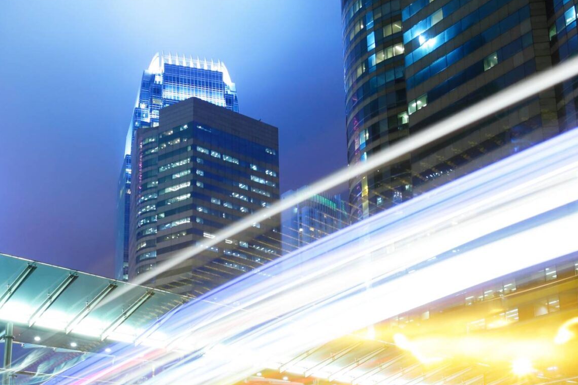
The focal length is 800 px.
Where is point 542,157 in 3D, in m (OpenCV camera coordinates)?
(6.33, -0.82, 20.55)

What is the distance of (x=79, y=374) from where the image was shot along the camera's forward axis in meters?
23.7

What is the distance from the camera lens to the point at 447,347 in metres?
63.2

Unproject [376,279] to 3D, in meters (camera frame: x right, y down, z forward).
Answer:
(3.17, 3.20, 29.09)

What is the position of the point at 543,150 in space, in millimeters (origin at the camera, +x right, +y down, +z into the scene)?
(6544, -1038, 21187)

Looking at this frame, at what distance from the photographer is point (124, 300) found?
85.0 ft

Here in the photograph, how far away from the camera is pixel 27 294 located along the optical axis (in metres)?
25.0

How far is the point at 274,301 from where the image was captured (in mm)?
28617

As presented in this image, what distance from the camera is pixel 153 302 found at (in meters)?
26.5

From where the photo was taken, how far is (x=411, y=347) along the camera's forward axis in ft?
102

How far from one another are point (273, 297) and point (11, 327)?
9057 mm

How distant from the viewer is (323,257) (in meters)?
27.4

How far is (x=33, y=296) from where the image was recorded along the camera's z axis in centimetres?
2511
